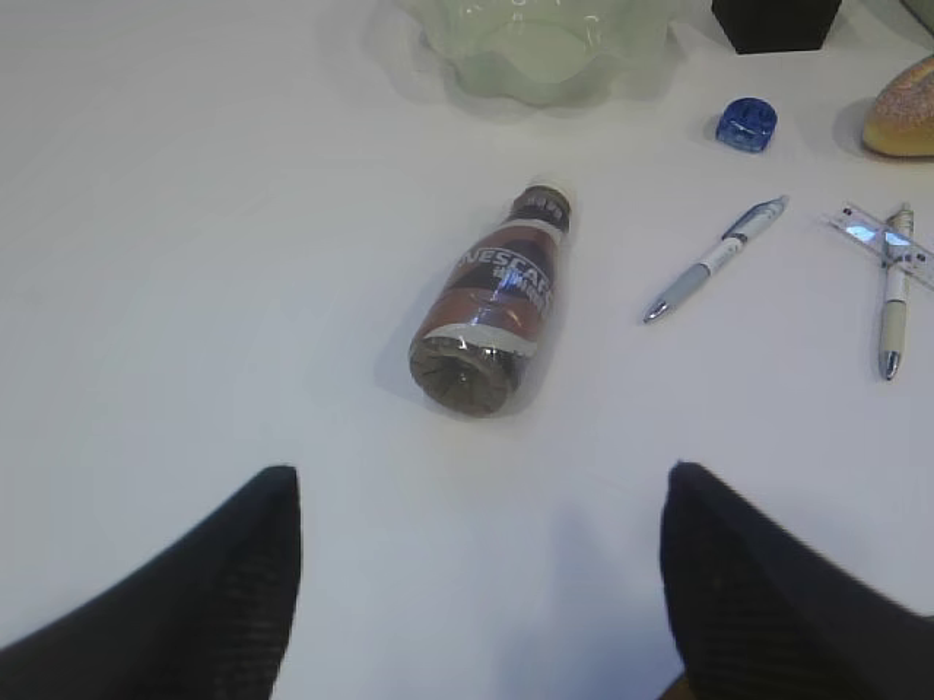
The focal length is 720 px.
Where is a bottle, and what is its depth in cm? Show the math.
Pixel: (493, 298)
Opposite edges: (451, 274), (547, 322)
Size in pixels = √((547 - 451)² + (322 - 274)²) = 107 px
Actual size ≈ 5.5 cm
Distance from the camera = focal length × actual size / size in pixels = 720 × 5.5 / 107 = 37.0 cm
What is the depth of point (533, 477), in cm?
35.5
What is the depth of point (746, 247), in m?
0.452
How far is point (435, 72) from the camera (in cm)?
55.9
